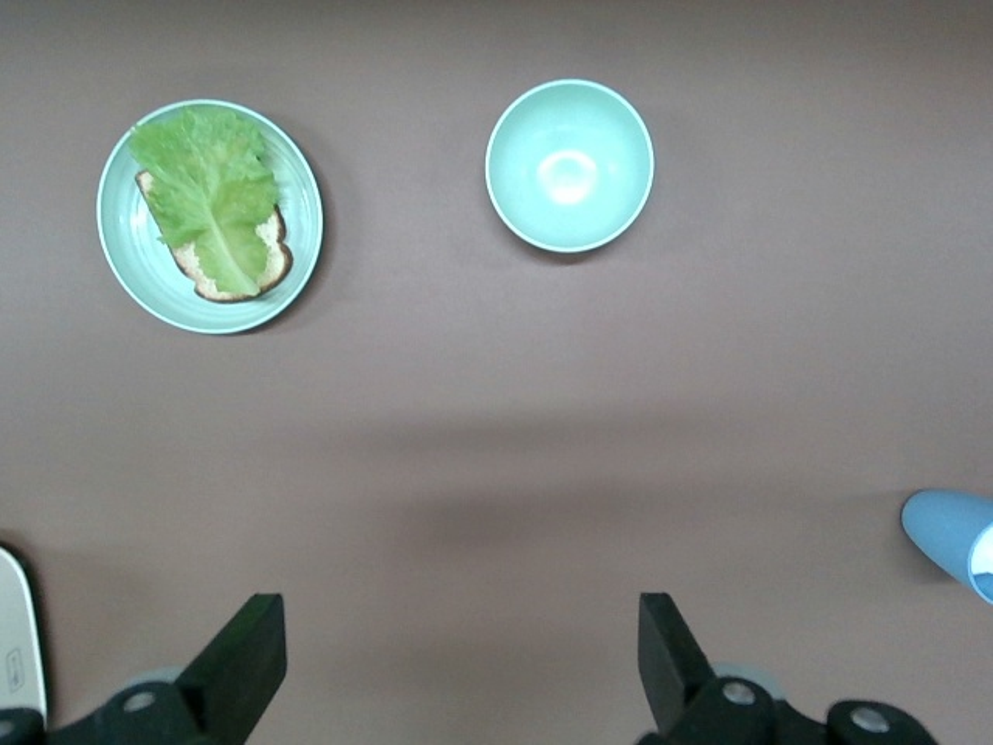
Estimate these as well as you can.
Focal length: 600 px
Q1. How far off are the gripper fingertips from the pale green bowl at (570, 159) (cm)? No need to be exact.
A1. I estimate 44 cm.

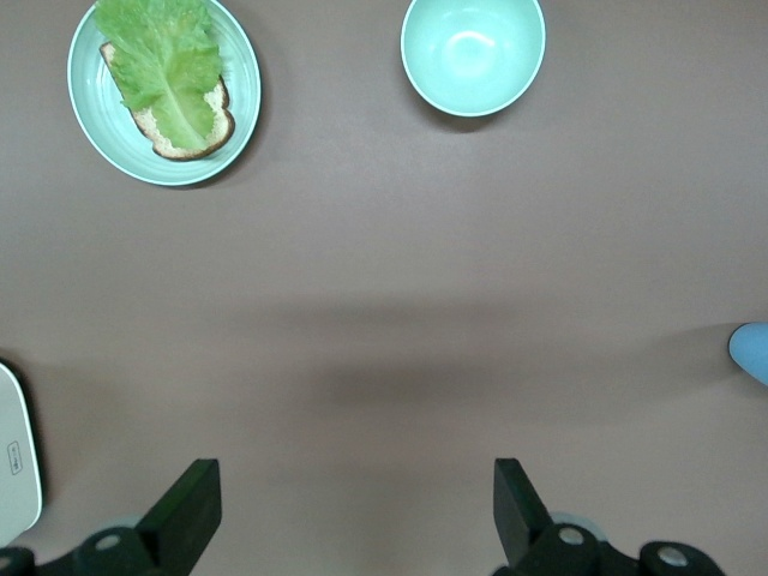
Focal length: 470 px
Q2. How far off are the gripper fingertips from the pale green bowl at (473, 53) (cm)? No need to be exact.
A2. I estimate 45 cm.

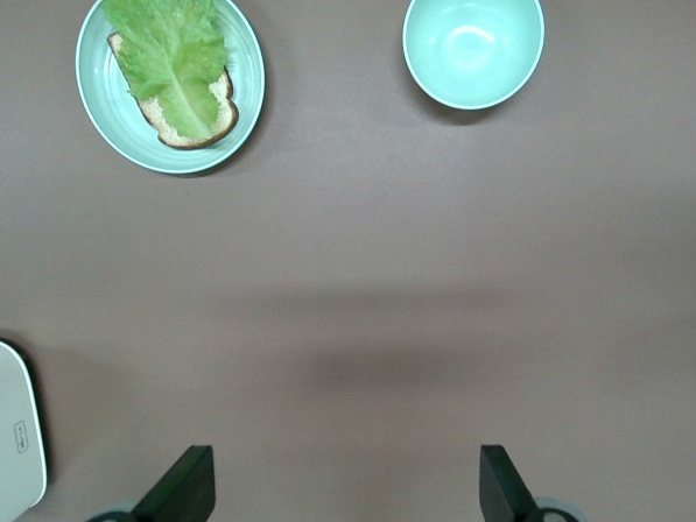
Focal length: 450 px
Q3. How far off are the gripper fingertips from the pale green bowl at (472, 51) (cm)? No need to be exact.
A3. I estimate 45 cm.

